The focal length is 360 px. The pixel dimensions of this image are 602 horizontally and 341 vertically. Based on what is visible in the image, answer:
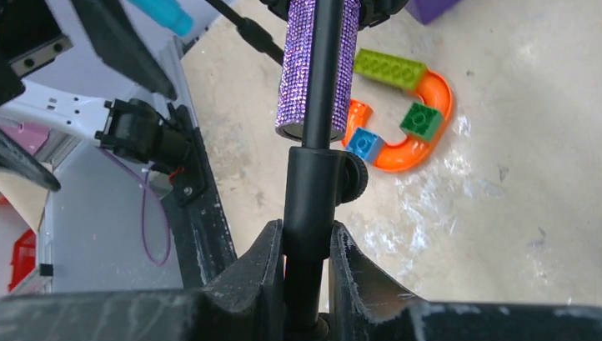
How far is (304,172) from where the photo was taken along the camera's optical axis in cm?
12.4

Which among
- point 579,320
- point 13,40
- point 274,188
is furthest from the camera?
point 274,188

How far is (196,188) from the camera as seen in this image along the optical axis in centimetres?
60.2

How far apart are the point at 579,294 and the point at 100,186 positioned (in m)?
0.849

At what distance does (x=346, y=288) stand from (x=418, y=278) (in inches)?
12.36

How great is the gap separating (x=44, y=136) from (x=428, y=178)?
112.3 cm

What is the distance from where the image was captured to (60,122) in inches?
19.67

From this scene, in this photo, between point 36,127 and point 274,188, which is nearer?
point 274,188

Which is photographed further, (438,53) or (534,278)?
(438,53)

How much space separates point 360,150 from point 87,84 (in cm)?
68.3

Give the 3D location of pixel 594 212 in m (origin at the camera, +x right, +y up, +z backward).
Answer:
(0.253, -0.036, -0.300)

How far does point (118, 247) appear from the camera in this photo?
2.270ft

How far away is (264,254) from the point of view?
108 millimetres

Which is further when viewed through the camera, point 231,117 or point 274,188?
point 231,117

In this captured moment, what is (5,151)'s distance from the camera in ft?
0.567

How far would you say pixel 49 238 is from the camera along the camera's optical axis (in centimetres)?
87.6

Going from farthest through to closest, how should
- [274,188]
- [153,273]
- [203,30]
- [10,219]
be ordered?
[10,219]
[203,30]
[153,273]
[274,188]

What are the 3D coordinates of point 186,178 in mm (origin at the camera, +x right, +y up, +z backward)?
(-196, -13, -626)

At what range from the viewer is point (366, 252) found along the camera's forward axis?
0.410m

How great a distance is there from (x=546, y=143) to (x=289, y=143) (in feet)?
1.027

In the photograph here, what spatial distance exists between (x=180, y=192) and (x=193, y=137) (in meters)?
0.101

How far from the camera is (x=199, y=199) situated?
0.599 m

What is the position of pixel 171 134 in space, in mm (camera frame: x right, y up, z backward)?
(-215, 59, -608)
